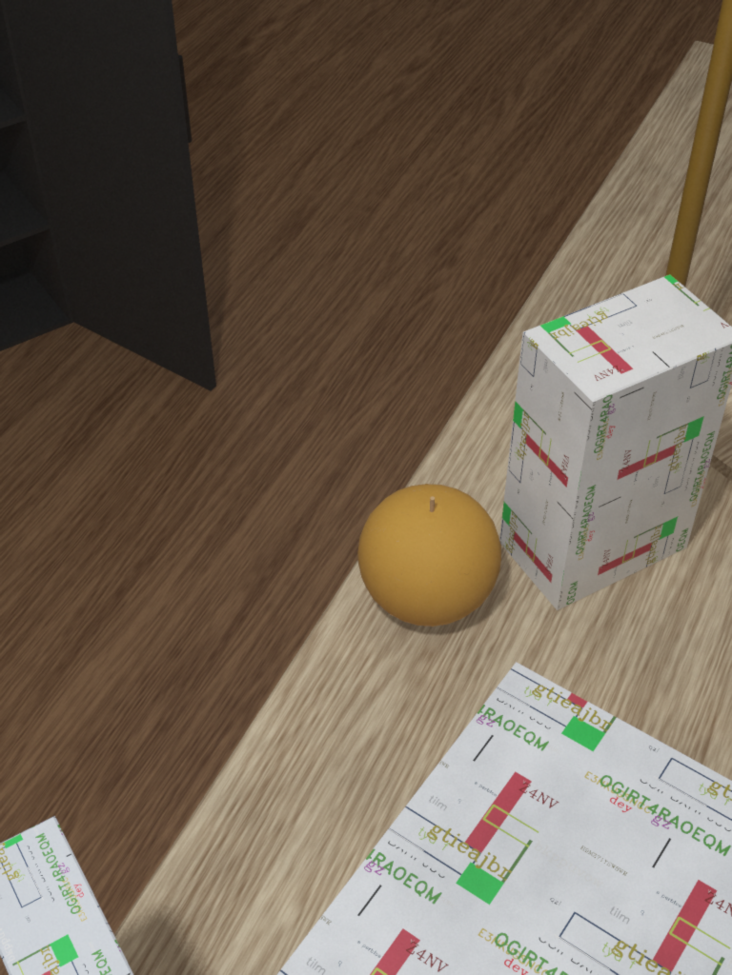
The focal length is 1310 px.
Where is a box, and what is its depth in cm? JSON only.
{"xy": [613, 437], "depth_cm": 67.9}
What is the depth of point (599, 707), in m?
0.726
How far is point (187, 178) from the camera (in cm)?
173.6
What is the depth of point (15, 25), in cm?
174.2
